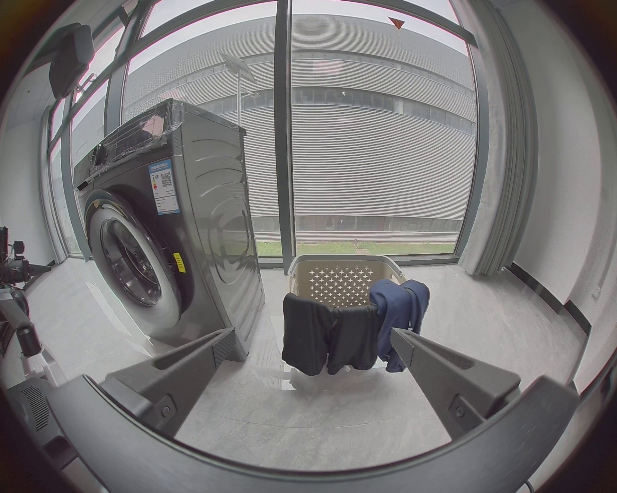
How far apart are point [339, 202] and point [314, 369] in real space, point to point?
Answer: Roughly 937 millimeters.
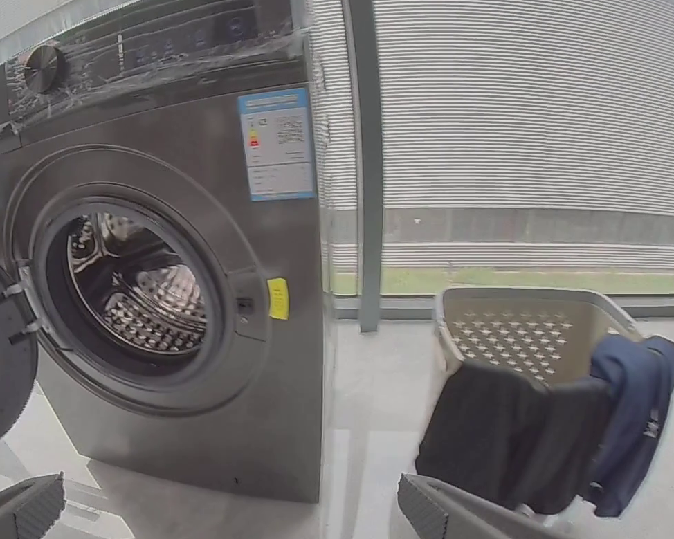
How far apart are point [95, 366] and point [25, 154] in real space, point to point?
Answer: Roughly 366 millimeters.
